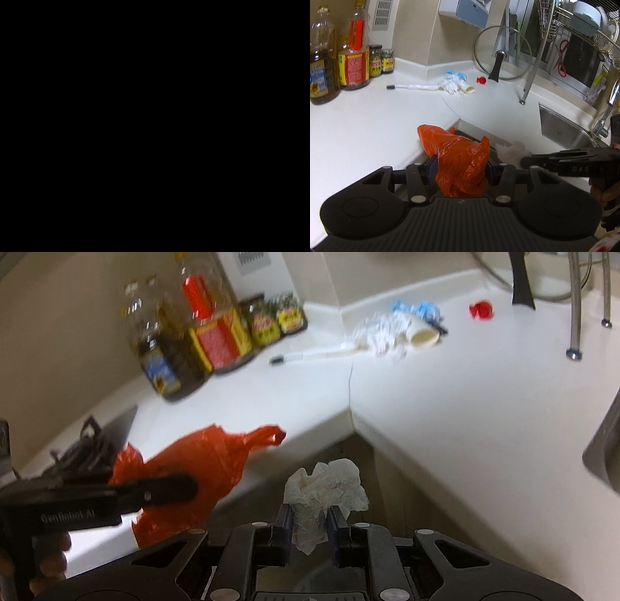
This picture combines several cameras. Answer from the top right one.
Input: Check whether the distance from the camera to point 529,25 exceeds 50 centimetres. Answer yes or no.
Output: Yes
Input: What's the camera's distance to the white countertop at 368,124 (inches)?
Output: 10.6 inches
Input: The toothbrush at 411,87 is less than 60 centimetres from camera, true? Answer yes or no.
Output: Yes
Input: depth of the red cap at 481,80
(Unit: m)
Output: 0.652 metres
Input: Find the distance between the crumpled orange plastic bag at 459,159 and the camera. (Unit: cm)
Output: 12.8 centimetres
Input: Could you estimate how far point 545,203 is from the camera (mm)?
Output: 50 millimetres
